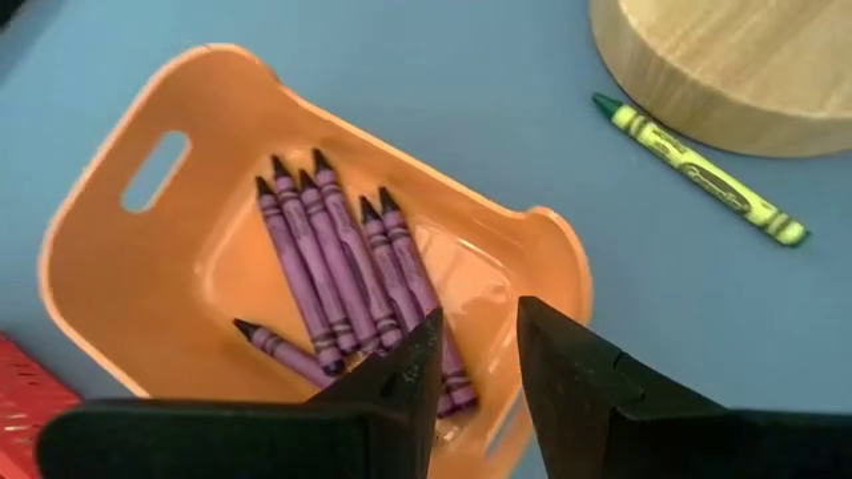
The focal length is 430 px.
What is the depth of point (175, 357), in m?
0.157
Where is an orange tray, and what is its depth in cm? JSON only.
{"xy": [160, 253], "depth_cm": 17.5}
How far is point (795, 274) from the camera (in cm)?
15.6
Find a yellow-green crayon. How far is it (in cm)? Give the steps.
Pixel: (699, 170)
Endpoints: (593, 95), (801, 241)
Size in the image = √((801 - 593)² + (241 - 95)²) = 254 px
Actual size ≈ 9.2 cm
Depth = focal length × actual size / size in the image = 430 × 9.2 / 254 = 15.6 cm
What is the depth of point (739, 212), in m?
0.161
